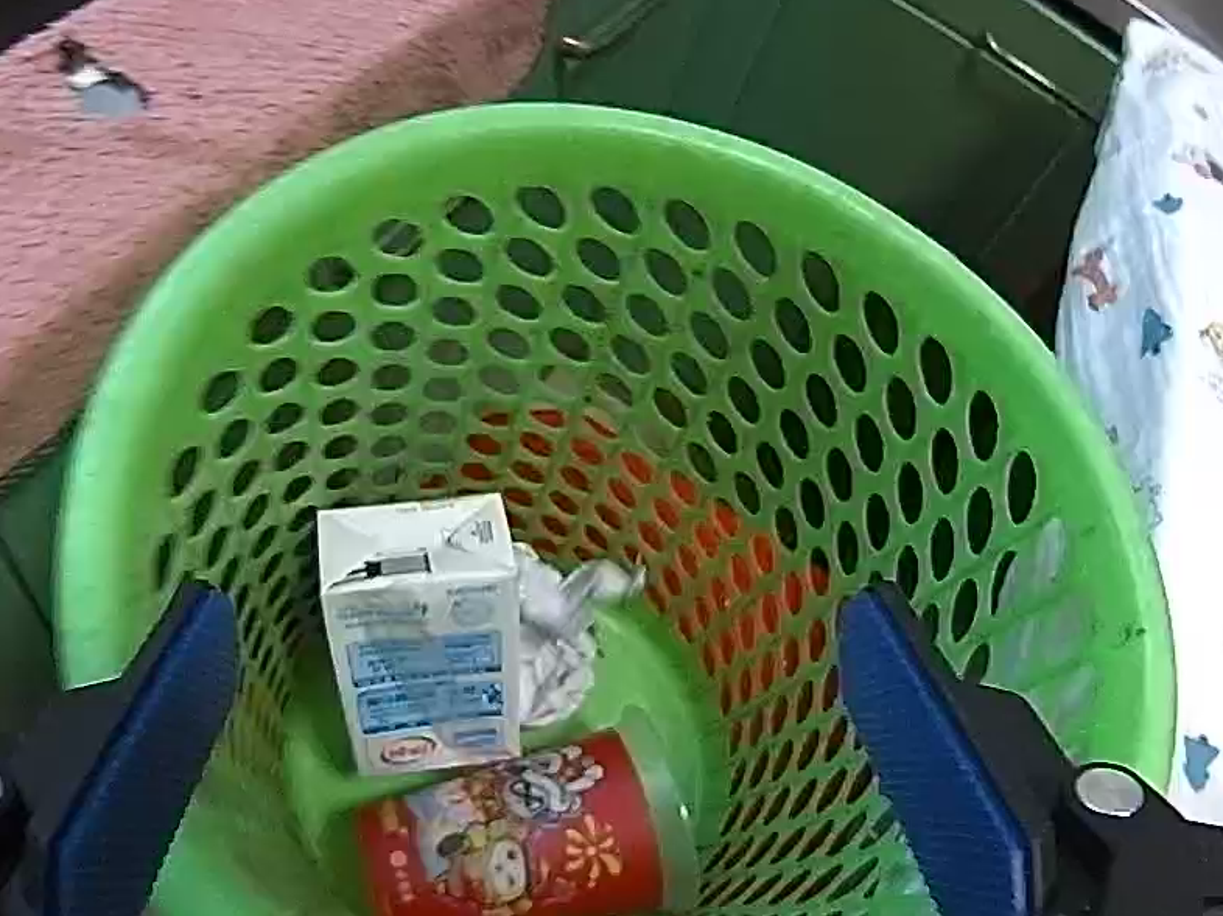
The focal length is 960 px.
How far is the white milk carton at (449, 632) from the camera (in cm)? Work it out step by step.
Real size ≈ 6.1 cm
Edge pixels: (329, 644), (518, 626)
Size in the image = sqrt((518 - 329)^2 + (644 - 626)^2) = 190 px
Depth = focal length * real size / size in the image = 960 * 6.1 / 190 = 30.8 cm
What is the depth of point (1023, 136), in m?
0.696
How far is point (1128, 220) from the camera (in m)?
0.403
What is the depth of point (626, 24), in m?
0.569
